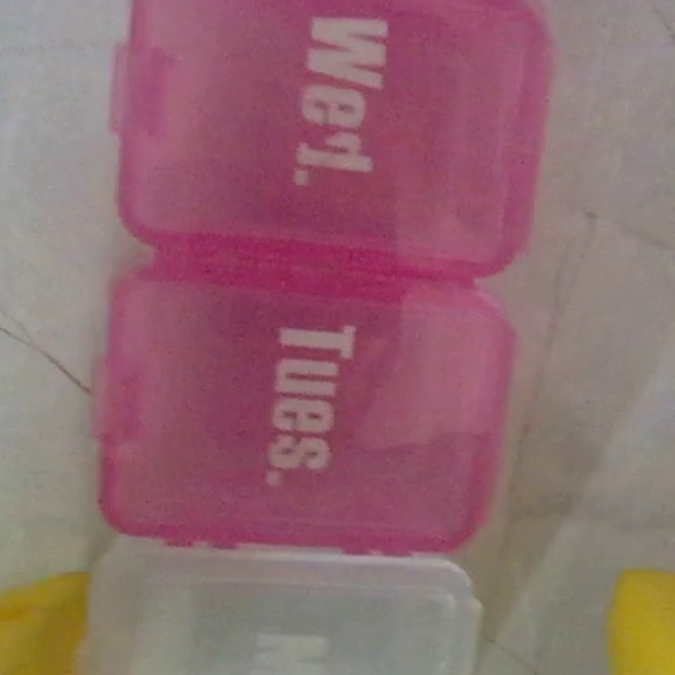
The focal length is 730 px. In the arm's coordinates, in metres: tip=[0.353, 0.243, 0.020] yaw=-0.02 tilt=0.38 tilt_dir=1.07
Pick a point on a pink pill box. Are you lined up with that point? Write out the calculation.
Pink pill box: at (284, 407)
Spot straight below the gripper: (359, 611)
Error right in the picture ~ -0.010 m
Error up in the picture ~ 0.030 m
Picture right, in the arm's axes = (cos(yaw), sin(yaw)) = (cos(-0.02), sin(-0.02)) = (1.000, -0.020)
Picture up, in the arm's axes = (-sin(yaw), cos(yaw)) = (0.020, 1.000)
Move = error right * picture right + error up * picture up = -0.010 * (1.000, -0.020) + 0.030 * (0.020, 1.000) = (-0.009, 0.030) m
Goal = tip + move = (0.353, 0.243) + (-0.009, 0.030) = (0.344, 0.273) m
Distance to move = sqrt((-0.009)**2 + 0.030**2) = 0.031 m
Lined up (within 0.02 m)? 0.031 >= 0.02, so no
